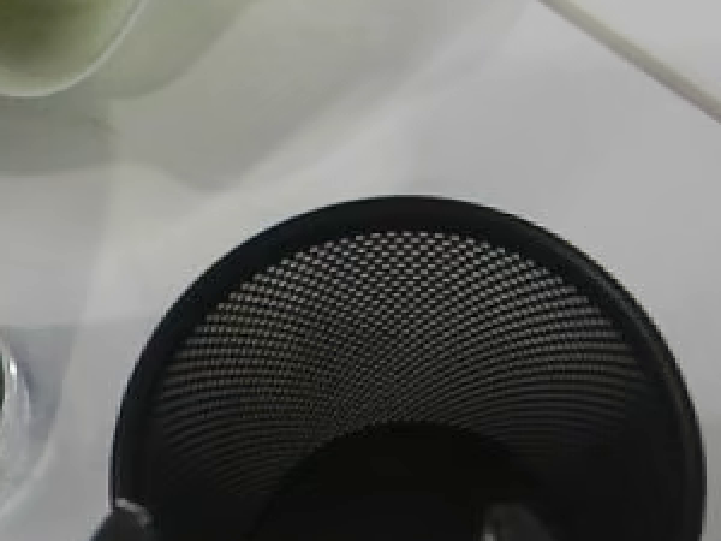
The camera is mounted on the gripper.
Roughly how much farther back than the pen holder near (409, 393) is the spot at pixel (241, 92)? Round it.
3 inches

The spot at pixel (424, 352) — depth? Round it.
9 inches

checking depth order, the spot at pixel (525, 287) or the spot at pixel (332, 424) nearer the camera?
The spot at pixel (525, 287)

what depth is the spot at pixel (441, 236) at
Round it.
8 inches

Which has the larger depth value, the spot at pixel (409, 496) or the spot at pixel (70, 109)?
The spot at pixel (70, 109)

